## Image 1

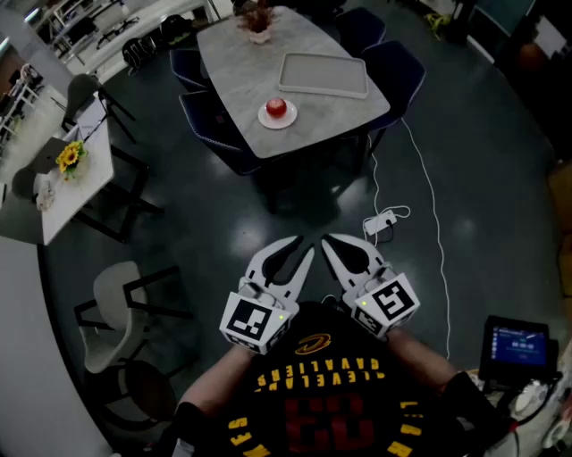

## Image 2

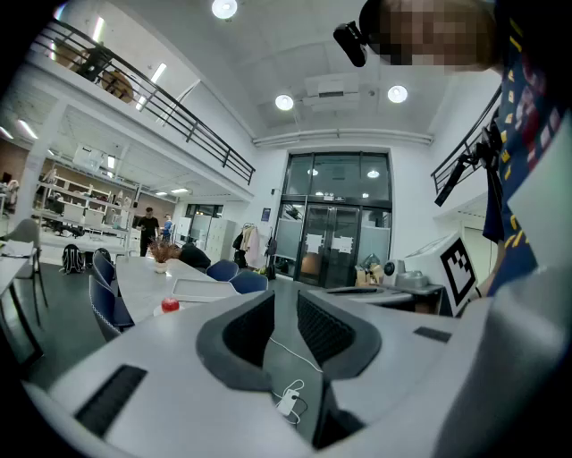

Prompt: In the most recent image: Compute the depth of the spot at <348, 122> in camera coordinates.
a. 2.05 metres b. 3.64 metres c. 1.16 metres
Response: b.

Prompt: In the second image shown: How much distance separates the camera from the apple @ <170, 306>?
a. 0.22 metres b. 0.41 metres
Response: b.

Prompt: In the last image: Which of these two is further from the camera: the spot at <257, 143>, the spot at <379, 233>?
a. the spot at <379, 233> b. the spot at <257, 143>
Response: b.

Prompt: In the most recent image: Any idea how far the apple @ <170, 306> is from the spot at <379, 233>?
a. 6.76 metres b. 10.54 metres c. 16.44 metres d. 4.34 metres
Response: d.

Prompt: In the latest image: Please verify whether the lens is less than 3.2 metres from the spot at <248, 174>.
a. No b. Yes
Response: a.

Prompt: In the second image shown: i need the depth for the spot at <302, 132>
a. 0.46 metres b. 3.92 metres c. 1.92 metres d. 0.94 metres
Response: b.

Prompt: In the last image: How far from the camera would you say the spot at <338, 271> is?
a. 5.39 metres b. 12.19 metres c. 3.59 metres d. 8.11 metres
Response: c.

